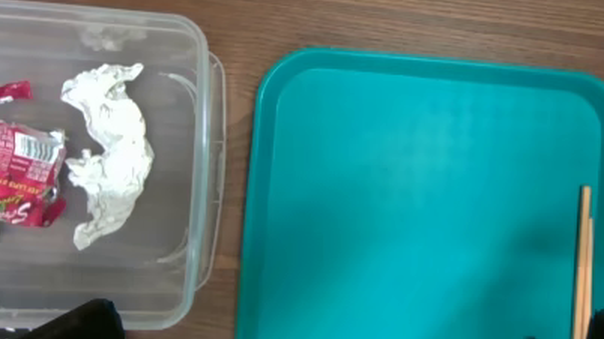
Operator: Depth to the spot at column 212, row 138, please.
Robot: It's roughly 39 centimeters from the lens.
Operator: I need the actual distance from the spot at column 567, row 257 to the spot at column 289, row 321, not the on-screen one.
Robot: I'd say 24 centimeters.
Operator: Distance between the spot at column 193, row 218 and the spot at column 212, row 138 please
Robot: Straight line: 11 centimeters.
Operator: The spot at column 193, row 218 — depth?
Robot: I'd say 29 centimeters.
